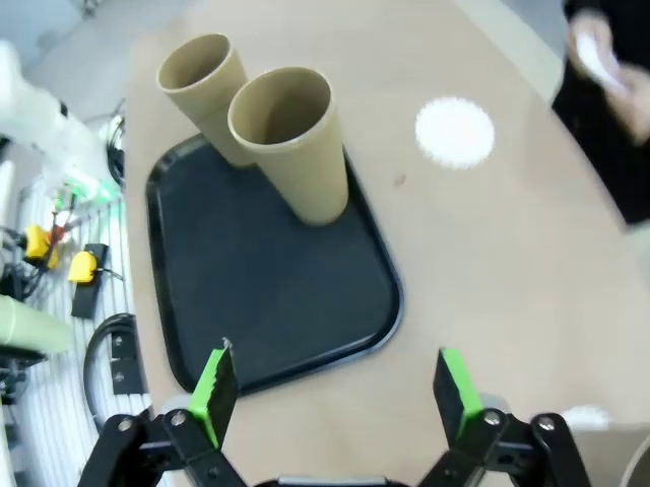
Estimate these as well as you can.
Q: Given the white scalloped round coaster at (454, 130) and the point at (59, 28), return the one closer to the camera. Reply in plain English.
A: Going with the white scalloped round coaster at (454, 130).
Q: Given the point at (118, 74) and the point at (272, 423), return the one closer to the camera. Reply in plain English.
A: Going with the point at (272, 423).
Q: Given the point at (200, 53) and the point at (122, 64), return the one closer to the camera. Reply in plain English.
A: Going with the point at (200, 53).
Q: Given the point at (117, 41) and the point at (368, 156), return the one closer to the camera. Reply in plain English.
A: Going with the point at (368, 156).
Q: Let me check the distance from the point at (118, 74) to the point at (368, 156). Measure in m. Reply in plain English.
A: Just about 2.399 meters.
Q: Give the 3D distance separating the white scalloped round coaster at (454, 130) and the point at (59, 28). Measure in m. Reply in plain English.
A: Approximately 4.077 meters.
